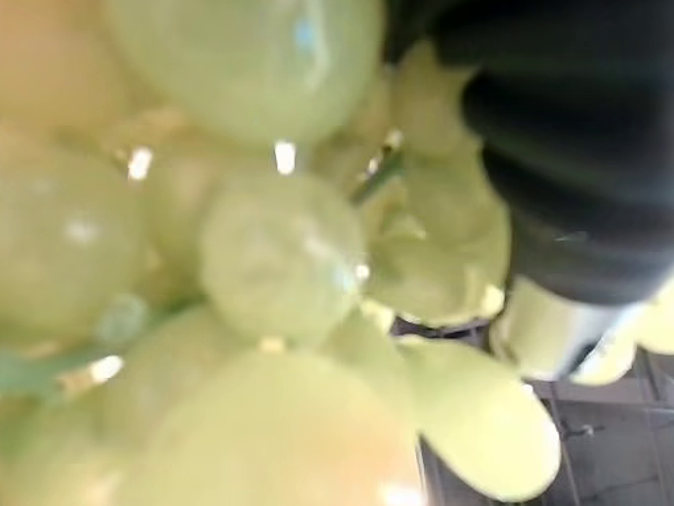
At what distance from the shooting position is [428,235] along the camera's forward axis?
0.093 metres

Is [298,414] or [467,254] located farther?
[467,254]

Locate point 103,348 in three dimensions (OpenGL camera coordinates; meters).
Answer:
(-0.041, -0.017, -0.073)

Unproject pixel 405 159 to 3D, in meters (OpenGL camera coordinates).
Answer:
(0.014, 0.019, -0.086)

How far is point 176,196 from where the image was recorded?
0.068m

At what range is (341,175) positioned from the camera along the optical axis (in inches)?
3.41

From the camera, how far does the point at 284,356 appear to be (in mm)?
65

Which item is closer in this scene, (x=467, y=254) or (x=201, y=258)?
(x=201, y=258)

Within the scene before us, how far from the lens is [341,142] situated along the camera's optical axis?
0.084 metres

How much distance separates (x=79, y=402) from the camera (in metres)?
0.072

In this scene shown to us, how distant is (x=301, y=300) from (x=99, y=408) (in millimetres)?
40

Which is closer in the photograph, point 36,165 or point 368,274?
point 36,165

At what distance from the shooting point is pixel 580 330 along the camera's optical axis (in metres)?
0.073

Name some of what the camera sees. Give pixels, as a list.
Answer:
- grapes (275, 259)

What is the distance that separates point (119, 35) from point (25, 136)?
24 mm

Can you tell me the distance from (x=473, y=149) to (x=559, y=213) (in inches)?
0.77

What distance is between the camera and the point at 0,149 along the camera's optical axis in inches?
2.83
